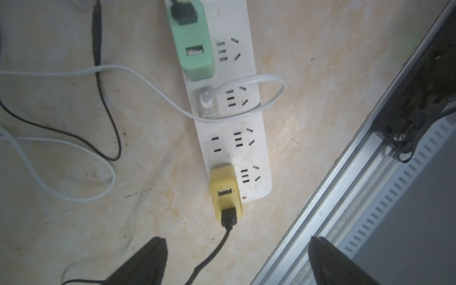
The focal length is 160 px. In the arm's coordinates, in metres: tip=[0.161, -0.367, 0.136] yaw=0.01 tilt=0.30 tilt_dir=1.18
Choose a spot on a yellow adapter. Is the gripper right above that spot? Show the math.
Yellow adapter: at (225, 190)
Spot straight below the gripper: (222, 191)
Gap right in the image ≈ 0.003 m
Gap up in the image ≈ 0.001 m
Image right, in the arm's axes = (cos(yaw), sin(yaw)) = (cos(0.01), sin(0.01)) = (1.000, 0.010)
Image up, in the arm's axes = (-sin(yaw), cos(yaw)) = (-0.010, 1.000)
Move = gap right × image right + gap up × image up = 0.003 × (1.000, 0.010) + 0.001 × (-0.010, 1.000) = (0.003, 0.001) m
Target = tip + move = (0.161, -0.367) + (0.003, 0.001) = (0.164, -0.366) m
Distance to move = √(0.003² + 0.001²) = 0.003 m
Lined up (within 0.02 m)? 0.003 < 0.02, so yes
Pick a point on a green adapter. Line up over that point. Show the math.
Green adapter: at (195, 44)
Spot straight below the gripper: (222, 191)
Gap right in the image ≈ -0.020 m
Gap up in the image ≈ 0.111 m
Image right, in the arm's axes = (cos(yaw), sin(yaw)) = (cos(0.01), sin(0.01)) = (1.000, 0.010)
Image up, in the arm's axes = (-sin(yaw), cos(yaw)) = (-0.010, 1.000)
Move = gap right × image right + gap up × image up = -0.020 × (1.000, 0.010) + 0.111 × (-0.010, 1.000) = (-0.021, 0.111) m
Target = tip + move = (0.161, -0.367) + (-0.021, 0.111) = (0.140, -0.256) m
Distance to move = √((-0.021)² + 0.111²) = 0.113 m
Lined up already (within 0.02 m)? 0.113 ≥ 0.02, so no
